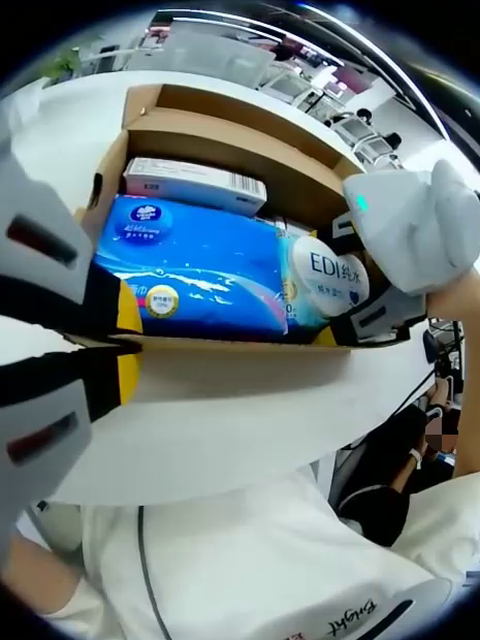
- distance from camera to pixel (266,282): 15.0 cm
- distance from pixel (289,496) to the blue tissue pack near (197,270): 23.3 cm
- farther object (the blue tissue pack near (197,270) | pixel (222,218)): pixel (222,218)
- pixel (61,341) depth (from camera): 13.1 cm
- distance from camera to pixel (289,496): 17.0 cm
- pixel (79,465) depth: 11.0 cm
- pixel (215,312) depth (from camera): 13.2 cm
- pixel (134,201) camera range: 12.5 cm
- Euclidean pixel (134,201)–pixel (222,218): 6.7 cm
